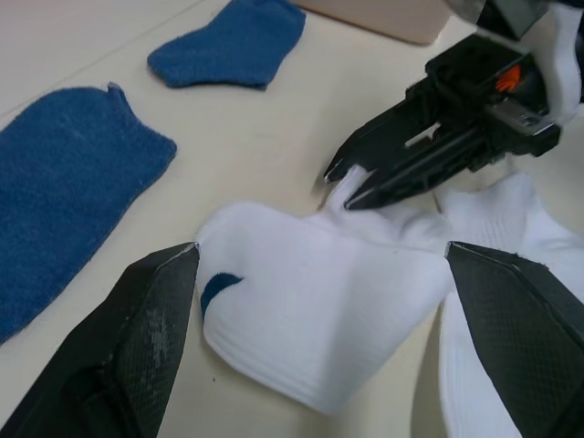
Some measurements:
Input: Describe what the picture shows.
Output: Blue and white sock-like fabric items lie on a pale surface, with dark gripper fingers at the bottom corners and another black robotic gripper pinching white fabric at the upper right.
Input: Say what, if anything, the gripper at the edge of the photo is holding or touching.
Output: Possibly a white sock-like cloth item.
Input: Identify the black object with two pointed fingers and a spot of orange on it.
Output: It is a robotic gripper.
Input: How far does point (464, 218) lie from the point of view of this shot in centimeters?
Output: Maybe 21.7 cm.
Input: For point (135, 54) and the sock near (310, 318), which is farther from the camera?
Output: That would be point (135, 54).
